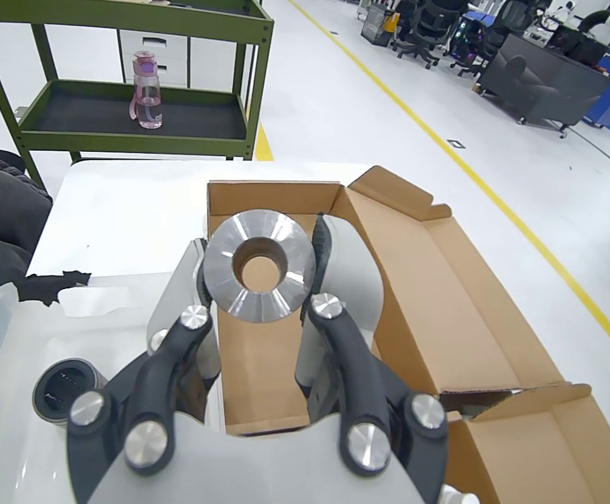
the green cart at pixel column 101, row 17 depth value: 0.54m.
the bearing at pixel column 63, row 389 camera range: 0.23m.
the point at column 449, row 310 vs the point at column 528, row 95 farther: The point at column 528, row 95.
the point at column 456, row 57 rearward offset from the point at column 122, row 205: 3.46m.
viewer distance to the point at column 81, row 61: 1.87m.
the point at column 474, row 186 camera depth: 1.93m.
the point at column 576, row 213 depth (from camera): 2.10m.
